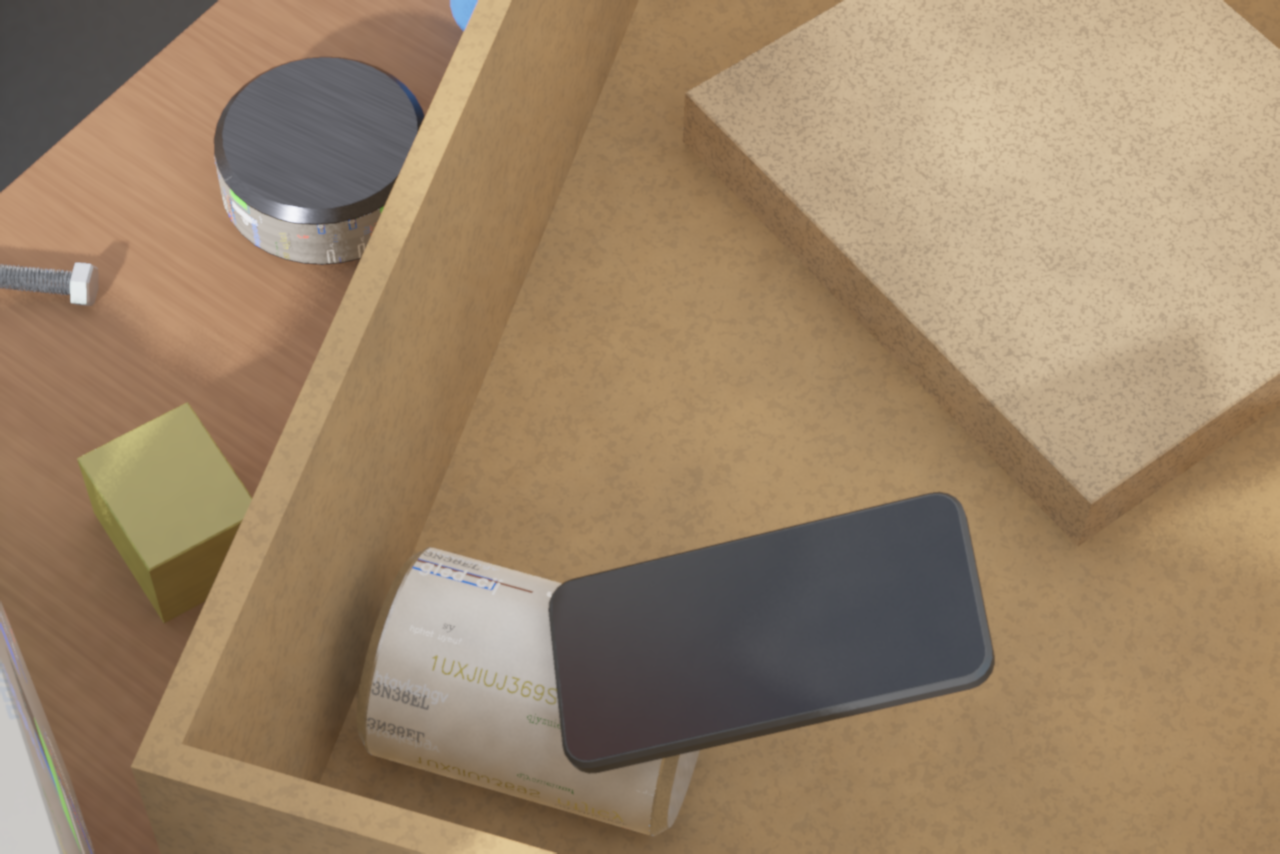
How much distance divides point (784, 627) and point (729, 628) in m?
0.02

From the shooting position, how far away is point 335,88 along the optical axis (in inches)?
41.07

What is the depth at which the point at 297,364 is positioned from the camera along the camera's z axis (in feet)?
3.32

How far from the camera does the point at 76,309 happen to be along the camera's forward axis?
102.5 cm

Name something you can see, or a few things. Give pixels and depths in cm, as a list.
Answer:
- block [167,506]: 93.1 cm

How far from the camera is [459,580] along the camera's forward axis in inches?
34.55

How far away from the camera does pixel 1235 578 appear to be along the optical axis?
0.96m

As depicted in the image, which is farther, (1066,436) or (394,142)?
(394,142)

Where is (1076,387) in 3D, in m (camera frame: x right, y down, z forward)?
(0.163, -0.015, 0.971)

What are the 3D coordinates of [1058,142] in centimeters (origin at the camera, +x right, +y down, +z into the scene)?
(16.6, -11.3, 103.4)

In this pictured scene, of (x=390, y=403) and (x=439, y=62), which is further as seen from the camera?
(x=439, y=62)

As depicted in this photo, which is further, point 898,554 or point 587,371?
point 587,371

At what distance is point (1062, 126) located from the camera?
3.407ft

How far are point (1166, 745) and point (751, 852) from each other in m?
0.15

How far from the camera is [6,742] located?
24.72 inches

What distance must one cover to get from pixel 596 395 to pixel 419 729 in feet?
0.61

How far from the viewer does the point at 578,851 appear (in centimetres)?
90.2

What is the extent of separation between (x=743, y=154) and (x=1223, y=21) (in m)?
0.21
